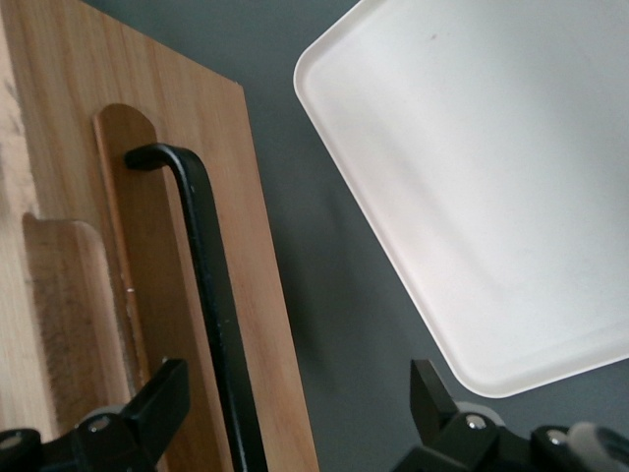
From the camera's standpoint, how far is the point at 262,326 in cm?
22.3

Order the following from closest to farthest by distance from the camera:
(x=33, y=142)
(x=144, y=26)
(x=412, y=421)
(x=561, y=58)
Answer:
(x=33, y=142)
(x=561, y=58)
(x=412, y=421)
(x=144, y=26)

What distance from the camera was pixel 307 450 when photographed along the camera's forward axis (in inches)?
9.35

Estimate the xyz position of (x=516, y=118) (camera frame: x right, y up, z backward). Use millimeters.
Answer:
(170, 102, -324)

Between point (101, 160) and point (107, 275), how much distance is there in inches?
1.73

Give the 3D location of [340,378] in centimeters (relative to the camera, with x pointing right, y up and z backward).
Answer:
(2.3, -15.5, -41.3)

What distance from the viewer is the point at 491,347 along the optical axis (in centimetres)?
34.5

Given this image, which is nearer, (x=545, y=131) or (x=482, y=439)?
(x=482, y=439)

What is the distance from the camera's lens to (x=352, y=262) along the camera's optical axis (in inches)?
15.65

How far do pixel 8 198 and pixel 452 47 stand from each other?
349 mm

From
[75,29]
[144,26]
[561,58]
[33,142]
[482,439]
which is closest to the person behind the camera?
[482,439]

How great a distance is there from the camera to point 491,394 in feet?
1.134

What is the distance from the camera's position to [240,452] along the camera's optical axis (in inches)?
5.33

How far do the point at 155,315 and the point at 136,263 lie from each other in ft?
0.073

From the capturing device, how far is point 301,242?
1.381 feet

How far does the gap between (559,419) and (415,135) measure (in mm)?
285

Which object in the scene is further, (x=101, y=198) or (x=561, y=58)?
(x=561, y=58)

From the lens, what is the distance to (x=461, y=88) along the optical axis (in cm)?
34.0

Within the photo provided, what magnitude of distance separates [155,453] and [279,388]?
11.8 centimetres

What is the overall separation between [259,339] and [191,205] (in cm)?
10.7

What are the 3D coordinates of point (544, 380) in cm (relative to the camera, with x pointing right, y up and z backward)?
(19.8, -12.6, -32.9)

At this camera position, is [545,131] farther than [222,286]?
Yes

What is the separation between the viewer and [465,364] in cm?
35.7
